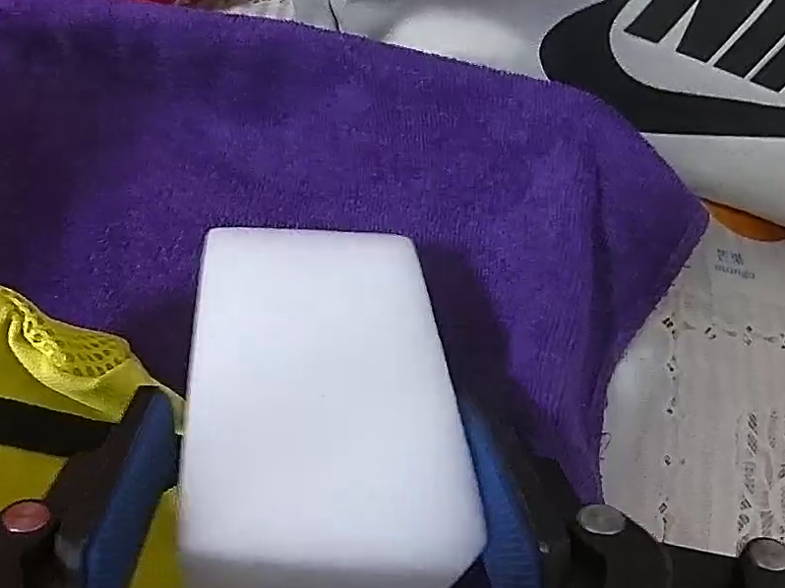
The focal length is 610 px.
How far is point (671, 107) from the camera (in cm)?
14.0
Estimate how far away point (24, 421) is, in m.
0.12
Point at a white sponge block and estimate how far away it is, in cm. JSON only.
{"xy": [326, 461], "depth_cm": 9.7}
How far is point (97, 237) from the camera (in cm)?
18.2
